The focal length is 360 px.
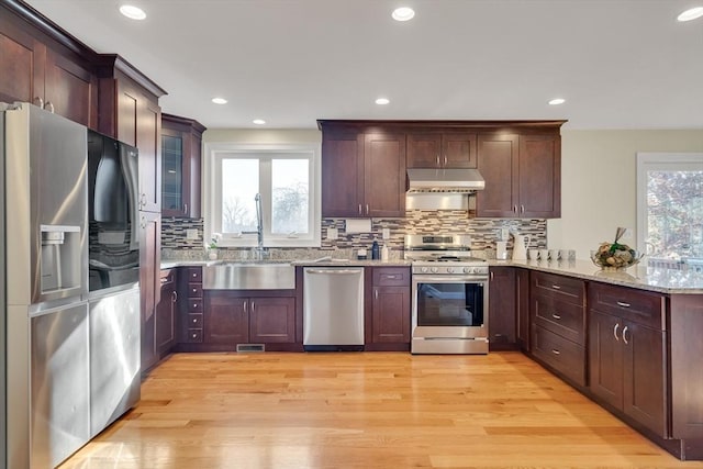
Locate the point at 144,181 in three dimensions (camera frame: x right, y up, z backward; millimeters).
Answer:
(-1658, 422, -2920)

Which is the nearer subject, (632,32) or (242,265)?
(632,32)

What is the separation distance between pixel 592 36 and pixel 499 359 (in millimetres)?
2692

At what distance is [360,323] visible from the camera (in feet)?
11.9

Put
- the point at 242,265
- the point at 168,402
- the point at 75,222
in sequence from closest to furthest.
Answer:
the point at 75,222, the point at 168,402, the point at 242,265

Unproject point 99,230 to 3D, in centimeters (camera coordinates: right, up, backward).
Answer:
(-143, 2, -206)

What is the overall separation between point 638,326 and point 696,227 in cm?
324

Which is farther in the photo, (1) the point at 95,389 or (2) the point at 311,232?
(2) the point at 311,232

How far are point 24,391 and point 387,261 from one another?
2.82 metres

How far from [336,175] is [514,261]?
6.77 ft

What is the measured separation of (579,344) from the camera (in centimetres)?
264

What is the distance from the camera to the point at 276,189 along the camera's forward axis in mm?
4277

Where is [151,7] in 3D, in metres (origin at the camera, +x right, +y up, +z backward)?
(-1.08, 1.22, -1.96)

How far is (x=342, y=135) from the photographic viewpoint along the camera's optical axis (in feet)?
13.0

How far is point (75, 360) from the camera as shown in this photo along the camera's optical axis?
6.11 ft

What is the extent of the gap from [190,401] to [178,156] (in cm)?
253

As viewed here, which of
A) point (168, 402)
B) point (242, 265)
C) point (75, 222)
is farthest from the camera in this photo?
point (242, 265)

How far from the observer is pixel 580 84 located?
116 inches

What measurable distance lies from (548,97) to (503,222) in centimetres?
146

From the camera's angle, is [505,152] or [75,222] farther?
[505,152]

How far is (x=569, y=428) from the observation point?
220 cm

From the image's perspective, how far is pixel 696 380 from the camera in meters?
1.88

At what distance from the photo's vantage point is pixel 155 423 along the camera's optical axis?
2.25m
